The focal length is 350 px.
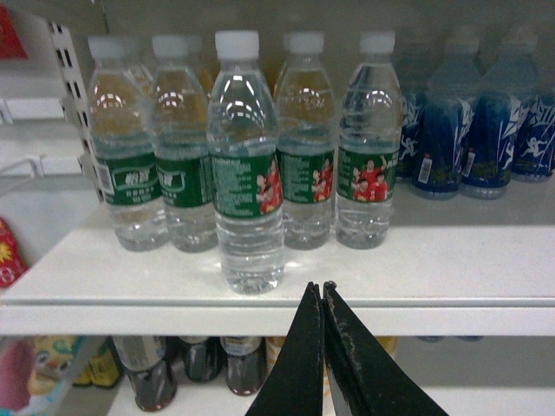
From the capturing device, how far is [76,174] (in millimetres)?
642

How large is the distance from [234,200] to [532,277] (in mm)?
313

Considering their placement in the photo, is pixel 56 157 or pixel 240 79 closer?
pixel 240 79

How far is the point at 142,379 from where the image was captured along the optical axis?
1.640 ft

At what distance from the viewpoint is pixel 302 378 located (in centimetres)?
6.3

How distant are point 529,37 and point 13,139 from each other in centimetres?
80.8

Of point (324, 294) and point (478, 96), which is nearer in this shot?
point (324, 294)

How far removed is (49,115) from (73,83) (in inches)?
2.60

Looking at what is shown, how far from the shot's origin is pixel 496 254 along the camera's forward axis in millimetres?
388

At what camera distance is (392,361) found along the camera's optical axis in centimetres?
6.7

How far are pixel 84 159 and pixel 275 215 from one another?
479 millimetres

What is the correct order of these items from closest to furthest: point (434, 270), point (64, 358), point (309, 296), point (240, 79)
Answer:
point (309, 296), point (240, 79), point (434, 270), point (64, 358)

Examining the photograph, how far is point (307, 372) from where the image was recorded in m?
0.064

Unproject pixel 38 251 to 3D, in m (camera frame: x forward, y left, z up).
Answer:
(0.723, 0.515, -0.074)

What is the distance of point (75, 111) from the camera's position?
59.1 cm

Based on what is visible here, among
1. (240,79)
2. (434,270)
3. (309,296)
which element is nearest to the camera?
(309,296)

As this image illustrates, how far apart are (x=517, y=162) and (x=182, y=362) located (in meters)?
0.654

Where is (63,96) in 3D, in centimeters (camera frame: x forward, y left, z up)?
(57.1, 36.6, 20.0)

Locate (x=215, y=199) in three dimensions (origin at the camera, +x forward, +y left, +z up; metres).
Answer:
(0.296, 0.058, 0.014)

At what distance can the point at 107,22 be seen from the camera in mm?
523

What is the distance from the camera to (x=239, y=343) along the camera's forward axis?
496 mm

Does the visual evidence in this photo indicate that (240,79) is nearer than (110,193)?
Yes

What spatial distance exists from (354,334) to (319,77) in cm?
29.9
